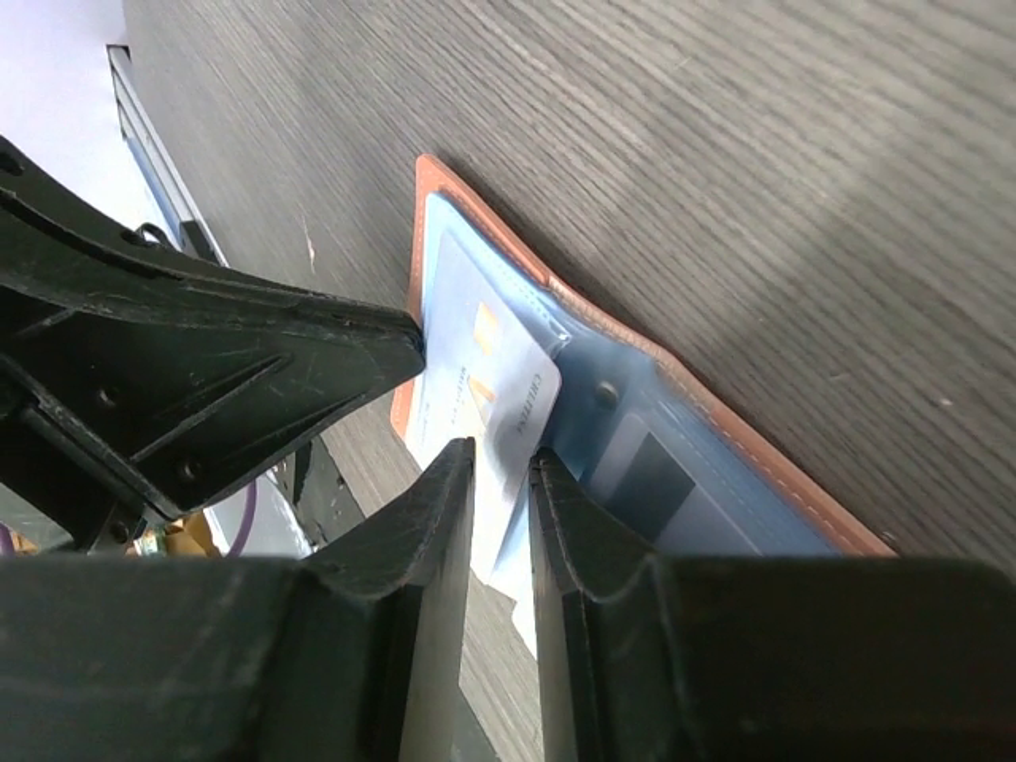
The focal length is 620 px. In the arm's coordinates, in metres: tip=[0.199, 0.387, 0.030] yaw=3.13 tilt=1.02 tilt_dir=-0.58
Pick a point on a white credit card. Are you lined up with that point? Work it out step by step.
White credit card: pixel (488, 388)
Going straight down, the gripper lands at: (505, 452)
Offset right in the picture ≈ -0.008 m
Offset up in the picture ≈ 0.014 m
Picture right, in the arm's axes = (cos(yaw), sin(yaw)) = (cos(3.13), sin(3.13)) = (-1.000, 0.012)
Picture up, in the arm's axes = (-sin(yaw), cos(yaw)) = (-0.012, -1.000)
Move = offset right · picture right + offset up · picture up = -0.008 · (-1.000, 0.012) + 0.014 · (-0.012, -1.000) = (0.008, -0.014) m
Target = tip + move = (0.199, 0.387) + (0.008, -0.014) = (0.207, 0.373) m
Distance to move = √(0.008² + (-0.014)²) = 0.016 m
Lined up (within 0.02 m)? 0.016 < 0.02, so yes
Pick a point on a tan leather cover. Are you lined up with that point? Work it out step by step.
Tan leather cover: pixel (435, 178)
Going straight down, the gripper lands at: (505, 452)
Offset right in the picture ≈ -0.039 m
Offset up in the picture ≈ 0.061 m
Picture right, in the arm's axes = (cos(yaw), sin(yaw)) = (cos(3.13), sin(3.13)) = (-1.000, 0.012)
Picture up, in the arm's axes = (-sin(yaw), cos(yaw)) = (-0.012, -1.000)
Move = offset right · picture right + offset up · picture up = -0.039 · (-1.000, 0.012) + 0.061 · (-0.012, -1.000) = (0.038, -0.061) m
Target = tip + move = (0.199, 0.387) + (0.038, -0.061) = (0.237, 0.326) m
Distance to move = √(0.038² + (-0.061)²) = 0.072 m
Lined up (within 0.02 m)? 0.072 ≥ 0.02, so no
